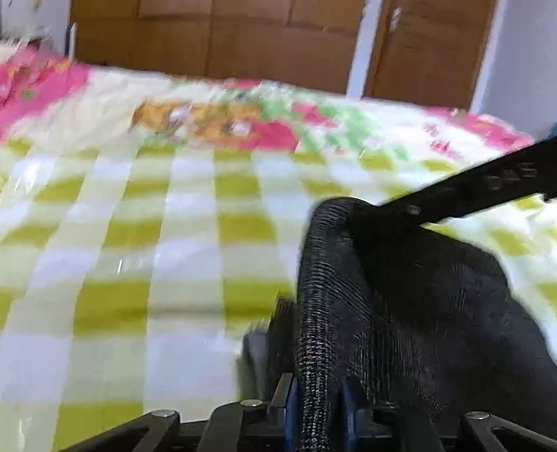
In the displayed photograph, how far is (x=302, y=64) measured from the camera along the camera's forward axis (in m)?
2.233

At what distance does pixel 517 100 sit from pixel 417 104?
0.774 m

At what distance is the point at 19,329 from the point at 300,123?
24.85 inches

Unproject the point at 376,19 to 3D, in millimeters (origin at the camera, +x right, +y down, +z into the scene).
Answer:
(651, -1509, 2595)

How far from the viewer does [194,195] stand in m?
0.449

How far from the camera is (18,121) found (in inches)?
24.74

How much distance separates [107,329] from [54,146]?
0.416 meters

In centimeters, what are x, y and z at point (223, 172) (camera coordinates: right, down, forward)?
(-7.1, -6.9, 51.7)

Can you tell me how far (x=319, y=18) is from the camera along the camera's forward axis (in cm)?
210.7

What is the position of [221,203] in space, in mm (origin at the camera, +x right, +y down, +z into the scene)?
(-62, -25, 439)

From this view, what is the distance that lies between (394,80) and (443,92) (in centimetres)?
42.3

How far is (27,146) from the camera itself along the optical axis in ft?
1.652

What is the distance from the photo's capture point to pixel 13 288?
27.3 centimetres

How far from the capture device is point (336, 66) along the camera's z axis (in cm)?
226.2

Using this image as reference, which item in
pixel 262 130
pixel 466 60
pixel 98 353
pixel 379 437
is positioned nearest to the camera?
pixel 379 437

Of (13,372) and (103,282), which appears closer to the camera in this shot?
(13,372)

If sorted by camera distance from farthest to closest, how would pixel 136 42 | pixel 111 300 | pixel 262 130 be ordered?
1. pixel 136 42
2. pixel 262 130
3. pixel 111 300

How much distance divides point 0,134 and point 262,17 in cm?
184.1

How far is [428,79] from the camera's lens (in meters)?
2.814

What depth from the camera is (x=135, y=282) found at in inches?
11.69

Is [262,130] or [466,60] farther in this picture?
[466,60]

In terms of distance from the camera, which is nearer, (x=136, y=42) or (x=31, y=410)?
(x=31, y=410)

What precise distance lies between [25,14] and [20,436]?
78.24 inches
